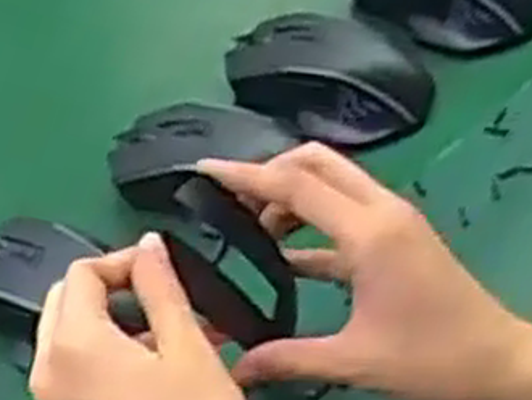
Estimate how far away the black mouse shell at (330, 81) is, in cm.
70.9
